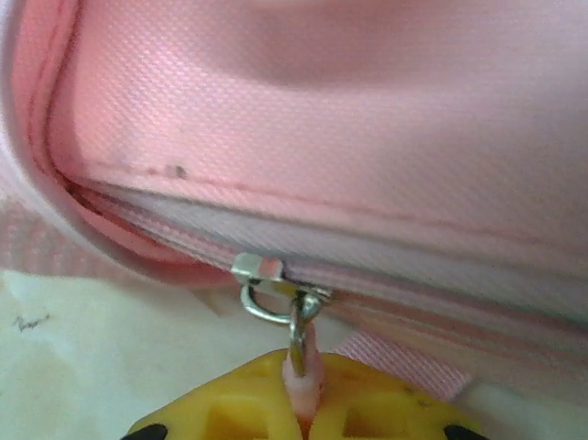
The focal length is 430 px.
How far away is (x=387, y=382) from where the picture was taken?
7.6cm

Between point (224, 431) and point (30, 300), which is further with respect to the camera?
point (30, 300)

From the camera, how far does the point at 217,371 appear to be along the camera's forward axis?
10.9 centimetres

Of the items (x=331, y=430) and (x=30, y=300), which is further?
(x=30, y=300)

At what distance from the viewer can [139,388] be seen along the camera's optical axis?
106mm

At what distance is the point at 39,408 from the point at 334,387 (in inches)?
2.87

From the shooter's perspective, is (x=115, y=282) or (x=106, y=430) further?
(x=115, y=282)

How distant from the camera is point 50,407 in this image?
0.102 m

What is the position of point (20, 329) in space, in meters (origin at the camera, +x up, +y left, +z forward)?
(-0.029, 0.073, 0.117)

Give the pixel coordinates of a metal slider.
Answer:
(264, 274)

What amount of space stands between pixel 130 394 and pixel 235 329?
29 millimetres

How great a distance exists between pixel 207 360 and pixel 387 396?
2.16 inches

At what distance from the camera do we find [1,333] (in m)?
0.116

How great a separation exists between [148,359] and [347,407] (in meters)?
0.062

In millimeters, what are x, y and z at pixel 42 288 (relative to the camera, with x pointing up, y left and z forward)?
(-20, 72, 126)

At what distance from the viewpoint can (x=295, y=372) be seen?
0.241ft

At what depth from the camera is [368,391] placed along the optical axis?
0.074 m

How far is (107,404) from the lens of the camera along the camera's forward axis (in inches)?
4.06
